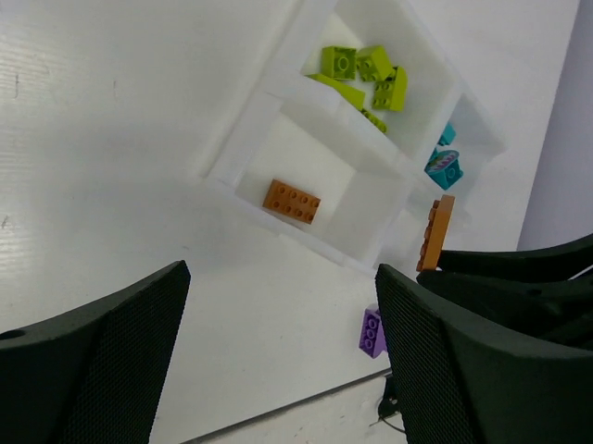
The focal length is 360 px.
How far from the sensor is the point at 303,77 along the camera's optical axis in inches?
12.42

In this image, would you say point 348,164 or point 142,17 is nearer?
point 142,17

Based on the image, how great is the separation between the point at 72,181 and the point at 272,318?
0.260m

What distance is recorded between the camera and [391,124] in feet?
1.405

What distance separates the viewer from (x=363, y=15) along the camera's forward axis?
35.7cm

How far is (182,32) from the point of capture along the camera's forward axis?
1.002 feet

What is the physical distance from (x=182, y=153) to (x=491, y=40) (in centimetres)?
47.3

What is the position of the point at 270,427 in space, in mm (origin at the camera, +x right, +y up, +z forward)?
(-34, -271, 479)

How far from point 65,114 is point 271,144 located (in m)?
0.182

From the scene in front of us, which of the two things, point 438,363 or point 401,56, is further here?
point 401,56

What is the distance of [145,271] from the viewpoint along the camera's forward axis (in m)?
0.342

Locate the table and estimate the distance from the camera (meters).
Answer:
[111, 139], 0.298 meters

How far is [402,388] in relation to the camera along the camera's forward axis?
11.3 centimetres

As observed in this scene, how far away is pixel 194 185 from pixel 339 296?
0.828ft

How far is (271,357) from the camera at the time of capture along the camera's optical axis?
454mm

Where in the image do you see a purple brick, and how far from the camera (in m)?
(372, 331), 0.516 m

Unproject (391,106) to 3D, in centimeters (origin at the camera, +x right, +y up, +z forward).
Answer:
(10.9, 13.3, 40.8)

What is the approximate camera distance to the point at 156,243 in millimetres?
340

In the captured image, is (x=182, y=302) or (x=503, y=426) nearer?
(x=503, y=426)
